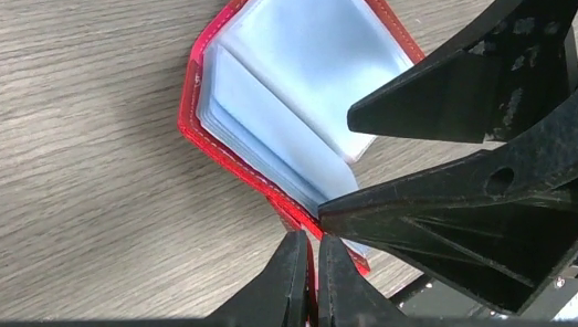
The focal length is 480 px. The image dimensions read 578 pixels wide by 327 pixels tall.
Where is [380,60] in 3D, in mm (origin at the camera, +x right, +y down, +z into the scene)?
(47, -52, 240)

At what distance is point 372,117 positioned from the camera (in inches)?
8.35

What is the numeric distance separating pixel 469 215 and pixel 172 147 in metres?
0.130

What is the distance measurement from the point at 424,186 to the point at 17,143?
0.488 ft

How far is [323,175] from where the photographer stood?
196 millimetres

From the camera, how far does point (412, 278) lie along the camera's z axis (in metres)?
0.305

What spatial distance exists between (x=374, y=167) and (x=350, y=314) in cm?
20.7

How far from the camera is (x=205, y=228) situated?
0.225 m

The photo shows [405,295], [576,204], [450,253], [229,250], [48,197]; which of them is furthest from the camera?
[405,295]

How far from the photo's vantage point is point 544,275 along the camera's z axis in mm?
140

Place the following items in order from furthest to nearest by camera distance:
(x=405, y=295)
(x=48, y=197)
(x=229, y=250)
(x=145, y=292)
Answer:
1. (x=405, y=295)
2. (x=229, y=250)
3. (x=145, y=292)
4. (x=48, y=197)

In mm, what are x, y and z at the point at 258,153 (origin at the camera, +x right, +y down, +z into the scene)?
(-10, -4, 169)

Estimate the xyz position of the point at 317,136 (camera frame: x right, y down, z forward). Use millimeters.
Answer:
(13, -12, 216)

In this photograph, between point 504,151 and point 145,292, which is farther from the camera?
point 145,292

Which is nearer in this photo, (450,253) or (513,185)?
(513,185)

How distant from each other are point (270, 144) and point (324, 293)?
0.090m

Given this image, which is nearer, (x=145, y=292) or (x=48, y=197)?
(x=48, y=197)

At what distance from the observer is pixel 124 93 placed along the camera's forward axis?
20.4 centimetres

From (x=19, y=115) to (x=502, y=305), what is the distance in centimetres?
18.8

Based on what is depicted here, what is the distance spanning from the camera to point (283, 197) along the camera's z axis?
175 millimetres

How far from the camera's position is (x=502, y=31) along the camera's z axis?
6.50 inches

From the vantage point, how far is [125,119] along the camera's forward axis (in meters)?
0.205

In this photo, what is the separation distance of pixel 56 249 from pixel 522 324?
0.193m
